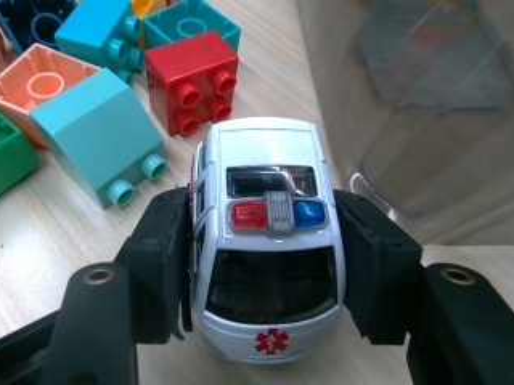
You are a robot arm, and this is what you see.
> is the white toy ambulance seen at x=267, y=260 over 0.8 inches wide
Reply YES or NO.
YES
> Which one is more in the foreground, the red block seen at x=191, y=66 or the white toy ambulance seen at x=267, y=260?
white toy ambulance
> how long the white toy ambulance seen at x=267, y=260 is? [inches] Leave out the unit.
2.4
